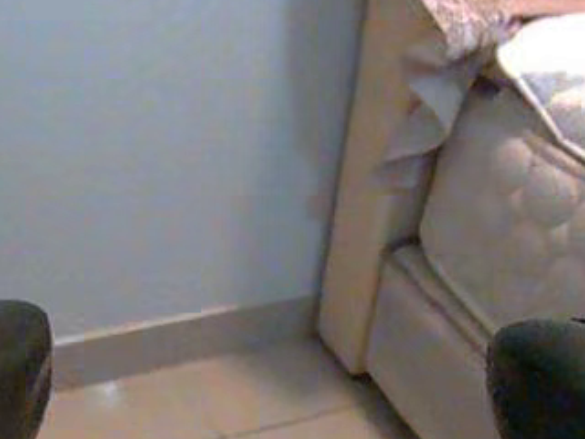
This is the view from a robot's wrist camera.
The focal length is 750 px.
checking depth order, the surface at (414, 397) or the surface at (584, 328) nearer the camera?
Answer:
The surface at (584, 328)
Does the surface at (136, 50) fall at a range of less than 42 cm from the camera? (yes/no)
Answer:
No
What's the spatial distance between the surface at (584, 328) and the surface at (393, 266), in cm?
Answer:
Approximately 95.1 cm
Guess how far the surface at (393, 266) is from the lens. Report lengths in cm.
Answer:
Approximately 103.9 cm
distance camera the surface at (167, 11)
Report lengths in cm.
Answer:
Approximately 88.5 cm
How far apart, point to point, are the surface at (167, 11) and the surface at (384, 432), in cm?
Answer:
Approximately 62.2 cm
